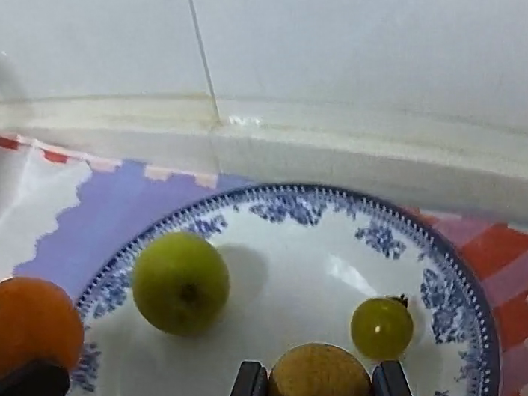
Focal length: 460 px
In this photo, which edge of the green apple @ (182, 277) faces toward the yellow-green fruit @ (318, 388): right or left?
right
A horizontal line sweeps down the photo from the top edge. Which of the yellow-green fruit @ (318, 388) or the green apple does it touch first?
the green apple
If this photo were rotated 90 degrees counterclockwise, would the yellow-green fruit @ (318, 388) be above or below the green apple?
above
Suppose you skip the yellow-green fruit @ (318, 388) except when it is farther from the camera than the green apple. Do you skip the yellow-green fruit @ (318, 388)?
yes
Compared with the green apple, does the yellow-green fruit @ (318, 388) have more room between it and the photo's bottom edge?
no
